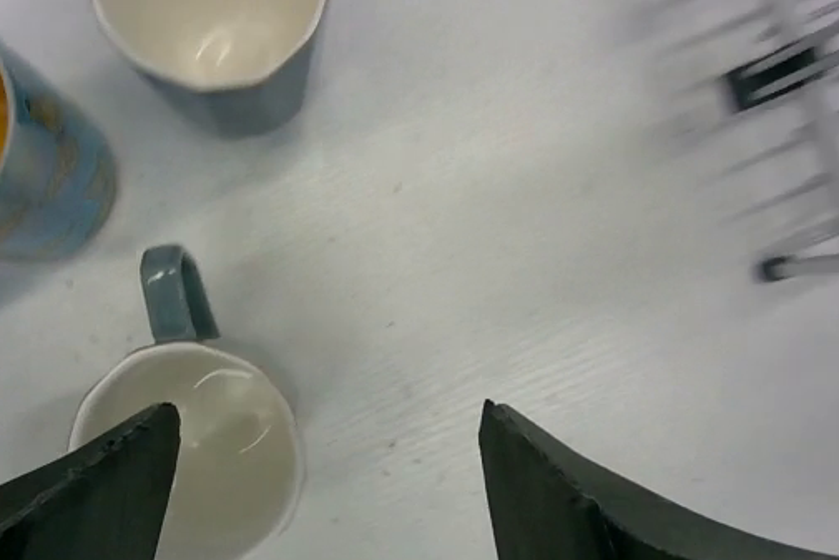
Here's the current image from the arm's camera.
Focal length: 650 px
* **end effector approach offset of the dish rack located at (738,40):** 10.3 inches
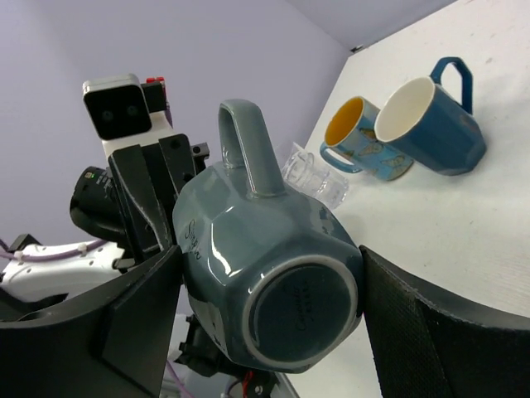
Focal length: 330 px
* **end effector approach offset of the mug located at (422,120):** 7.6 inches
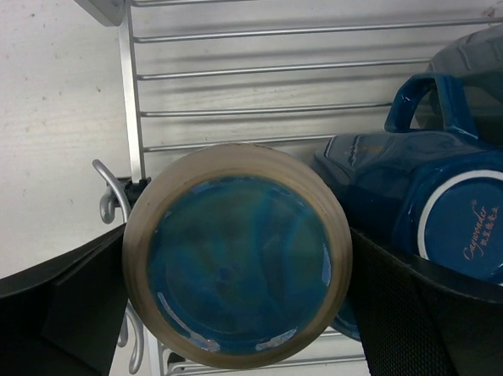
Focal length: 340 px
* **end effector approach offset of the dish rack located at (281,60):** 6.2 inches
